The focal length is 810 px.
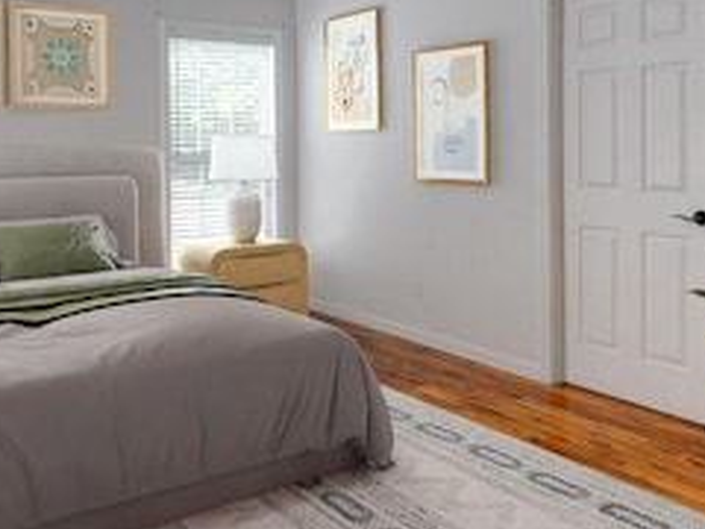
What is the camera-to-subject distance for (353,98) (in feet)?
17.4

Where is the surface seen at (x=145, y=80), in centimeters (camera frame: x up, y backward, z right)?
(119, -497, -135)

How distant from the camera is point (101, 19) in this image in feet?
15.4

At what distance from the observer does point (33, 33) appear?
4457mm

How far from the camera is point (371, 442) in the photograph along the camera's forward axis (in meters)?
3.14

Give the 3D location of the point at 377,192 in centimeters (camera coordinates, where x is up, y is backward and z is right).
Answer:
(50, -530, 13)

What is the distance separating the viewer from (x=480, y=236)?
470 centimetres

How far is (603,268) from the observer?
13.9 feet

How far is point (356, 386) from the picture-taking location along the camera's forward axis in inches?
121

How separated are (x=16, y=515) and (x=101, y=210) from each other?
2653mm

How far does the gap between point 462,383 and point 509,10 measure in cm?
197

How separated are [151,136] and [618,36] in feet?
9.16

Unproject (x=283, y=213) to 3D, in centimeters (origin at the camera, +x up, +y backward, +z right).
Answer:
(40, -587, -53)

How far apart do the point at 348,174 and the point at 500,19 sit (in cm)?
157

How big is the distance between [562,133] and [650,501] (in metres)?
1.90

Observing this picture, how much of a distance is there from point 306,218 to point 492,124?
5.91 ft

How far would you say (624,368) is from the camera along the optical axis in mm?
4195

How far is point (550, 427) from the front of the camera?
150 inches
